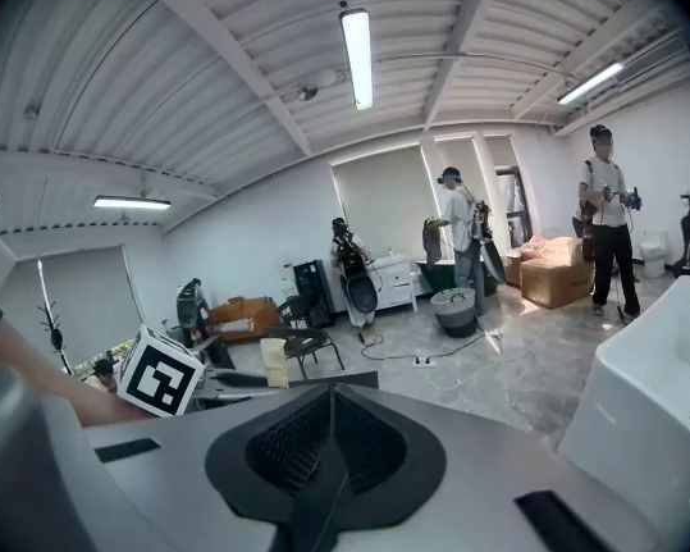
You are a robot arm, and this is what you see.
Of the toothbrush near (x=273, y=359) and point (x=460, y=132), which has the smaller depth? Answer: The toothbrush near (x=273, y=359) is nearer the lens.
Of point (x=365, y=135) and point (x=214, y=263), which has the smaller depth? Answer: Point (x=365, y=135) is nearer the lens.
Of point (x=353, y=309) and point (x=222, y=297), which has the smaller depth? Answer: Point (x=353, y=309) is nearer the lens.
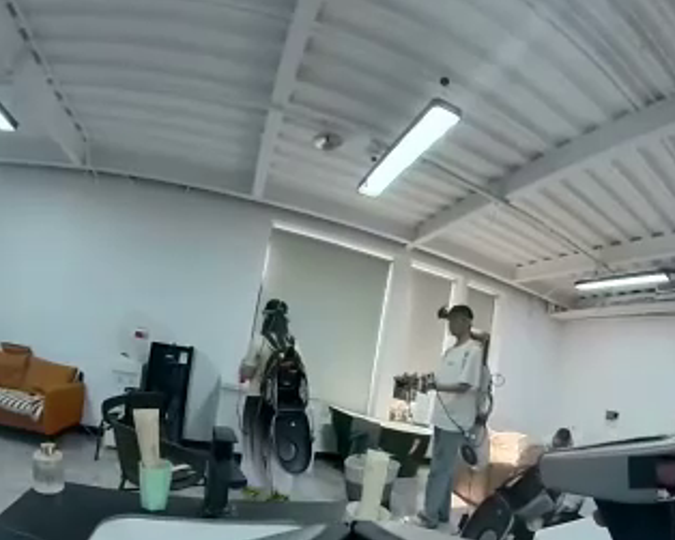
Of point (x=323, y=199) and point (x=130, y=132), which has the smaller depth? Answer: Point (x=130, y=132) is nearer the lens.
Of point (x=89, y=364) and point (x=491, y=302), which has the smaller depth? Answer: Point (x=89, y=364) is nearer the lens.
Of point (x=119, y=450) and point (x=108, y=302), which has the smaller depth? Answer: Point (x=119, y=450) is nearer the lens.
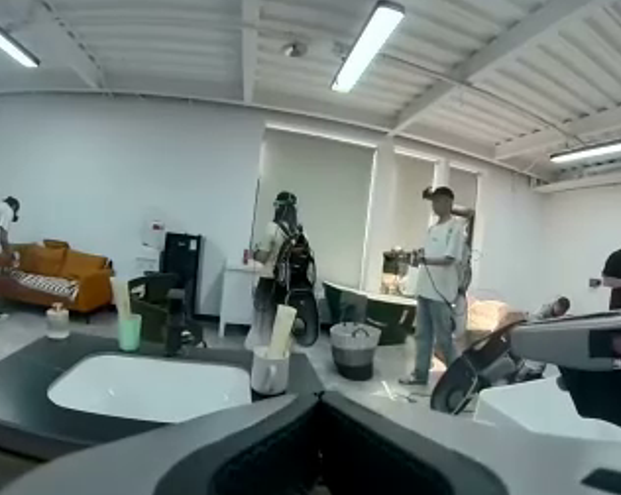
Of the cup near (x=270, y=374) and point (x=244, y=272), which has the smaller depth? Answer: The cup near (x=270, y=374) is nearer the lens.
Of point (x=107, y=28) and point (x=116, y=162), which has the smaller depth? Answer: Point (x=107, y=28) is nearer the lens.
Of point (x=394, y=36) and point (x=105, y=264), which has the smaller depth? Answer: Point (x=394, y=36) is nearer the lens.
